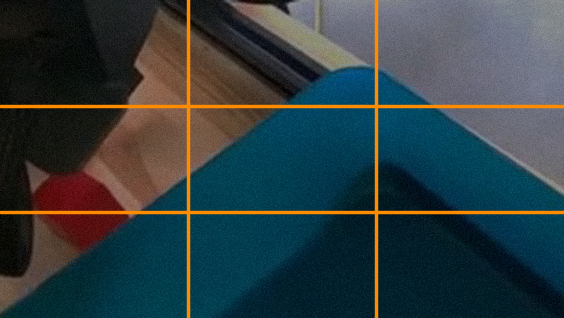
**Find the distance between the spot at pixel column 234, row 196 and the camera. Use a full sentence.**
The camera is 285 millimeters from the spot at pixel column 234, row 196.

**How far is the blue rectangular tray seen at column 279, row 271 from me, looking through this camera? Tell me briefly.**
It's about 312 millimeters away.

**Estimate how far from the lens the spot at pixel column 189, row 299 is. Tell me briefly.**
I'd estimate 298 millimeters.

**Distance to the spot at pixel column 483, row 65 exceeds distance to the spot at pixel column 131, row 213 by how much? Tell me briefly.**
I'd say 1231 millimeters.

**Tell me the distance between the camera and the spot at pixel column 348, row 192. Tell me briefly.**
Approximately 322 millimeters.

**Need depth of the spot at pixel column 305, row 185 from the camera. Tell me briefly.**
Approximately 307 millimeters.

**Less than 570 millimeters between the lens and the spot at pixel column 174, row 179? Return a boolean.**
true

